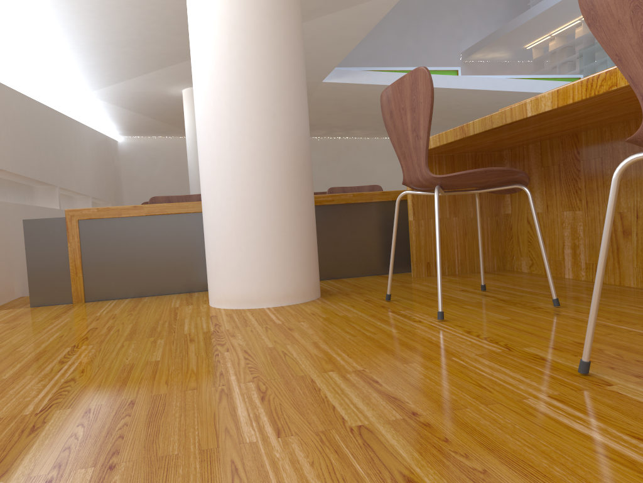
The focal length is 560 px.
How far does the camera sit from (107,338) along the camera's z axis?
1.59 meters

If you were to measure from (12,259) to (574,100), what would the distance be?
449 cm

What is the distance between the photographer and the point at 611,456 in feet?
2.14

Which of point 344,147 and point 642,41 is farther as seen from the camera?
point 344,147

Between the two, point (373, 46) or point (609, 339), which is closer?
point (609, 339)

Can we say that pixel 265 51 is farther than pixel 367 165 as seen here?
No

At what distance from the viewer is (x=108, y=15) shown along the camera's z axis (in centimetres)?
570

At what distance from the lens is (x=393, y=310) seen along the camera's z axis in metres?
1.71

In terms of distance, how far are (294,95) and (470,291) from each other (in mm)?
946

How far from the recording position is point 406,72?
9593mm

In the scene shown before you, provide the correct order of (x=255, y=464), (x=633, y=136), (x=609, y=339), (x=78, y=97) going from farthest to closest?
(x=78, y=97), (x=609, y=339), (x=633, y=136), (x=255, y=464)

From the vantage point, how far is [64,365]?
1290 mm

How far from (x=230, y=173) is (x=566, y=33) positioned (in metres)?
13.0

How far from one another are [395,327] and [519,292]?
67 centimetres

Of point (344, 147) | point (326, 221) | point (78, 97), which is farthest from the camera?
point (344, 147)

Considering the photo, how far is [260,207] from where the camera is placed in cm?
193

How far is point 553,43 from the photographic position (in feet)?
42.5

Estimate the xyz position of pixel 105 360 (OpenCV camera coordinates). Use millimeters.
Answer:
(-507, 279, 1308)

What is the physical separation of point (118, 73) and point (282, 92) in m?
6.67

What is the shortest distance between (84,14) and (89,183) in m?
3.37

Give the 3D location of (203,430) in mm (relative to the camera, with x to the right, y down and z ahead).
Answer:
(-174, 278, 821)

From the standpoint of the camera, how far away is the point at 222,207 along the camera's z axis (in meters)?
1.96

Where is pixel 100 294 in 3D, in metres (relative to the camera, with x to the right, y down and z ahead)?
(-0.97, 0.23, 2.45)
